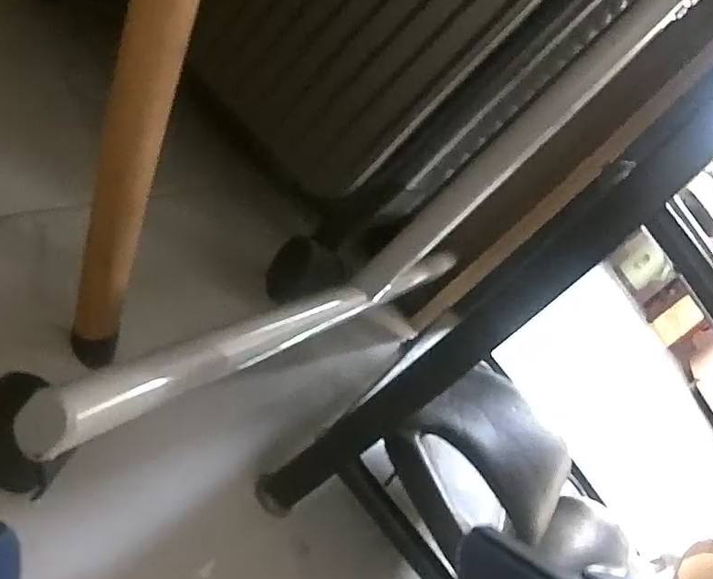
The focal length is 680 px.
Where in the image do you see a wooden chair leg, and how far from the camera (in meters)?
(140,114), 0.277 meters

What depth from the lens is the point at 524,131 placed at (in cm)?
41.0

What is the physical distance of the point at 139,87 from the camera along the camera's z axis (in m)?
0.270

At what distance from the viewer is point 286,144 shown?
49.9 cm

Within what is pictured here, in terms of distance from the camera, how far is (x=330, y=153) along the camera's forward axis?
0.488 m

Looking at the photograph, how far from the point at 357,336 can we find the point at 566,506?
244 millimetres

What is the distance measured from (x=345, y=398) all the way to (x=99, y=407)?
293 mm

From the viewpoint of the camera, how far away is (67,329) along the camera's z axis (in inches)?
13.96

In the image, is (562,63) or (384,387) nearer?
(384,387)

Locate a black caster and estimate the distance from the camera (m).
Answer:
(5,436), 0.245 m

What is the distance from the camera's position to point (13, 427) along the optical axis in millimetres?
246

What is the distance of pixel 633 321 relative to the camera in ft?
7.240

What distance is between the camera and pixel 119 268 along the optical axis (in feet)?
1.058

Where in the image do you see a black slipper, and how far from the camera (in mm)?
(505, 461), 369 mm

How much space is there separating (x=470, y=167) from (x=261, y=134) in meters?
0.170

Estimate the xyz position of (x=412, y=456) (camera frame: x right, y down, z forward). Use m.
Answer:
(0.030, 0.084, 0.341)

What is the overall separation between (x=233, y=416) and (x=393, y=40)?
0.911ft

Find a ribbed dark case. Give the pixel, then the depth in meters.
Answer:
(414, 5), 0.443 meters

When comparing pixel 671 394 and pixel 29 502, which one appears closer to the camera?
pixel 29 502

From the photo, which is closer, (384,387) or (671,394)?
(384,387)

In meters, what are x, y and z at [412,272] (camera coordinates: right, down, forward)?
(0.047, -0.015, 0.571)
